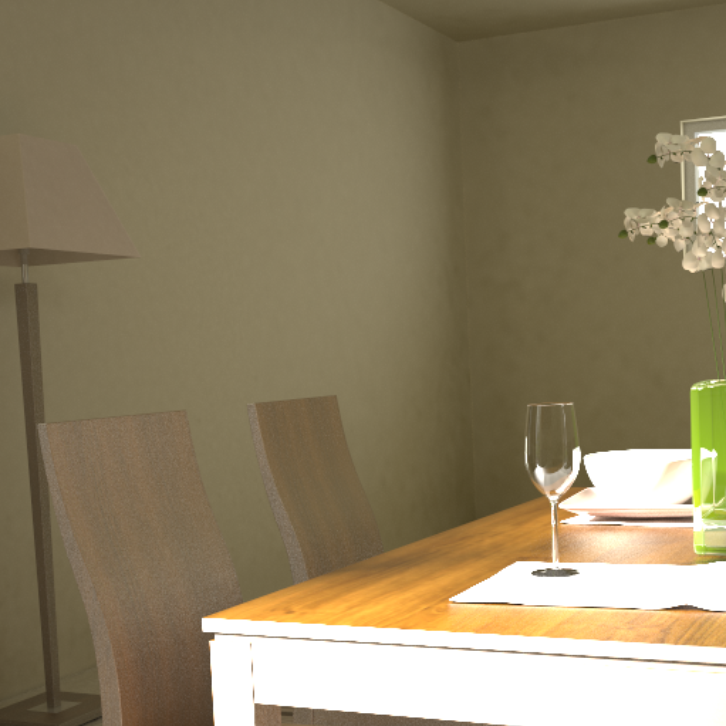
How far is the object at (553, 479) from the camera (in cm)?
170.8
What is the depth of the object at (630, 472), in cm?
227.4
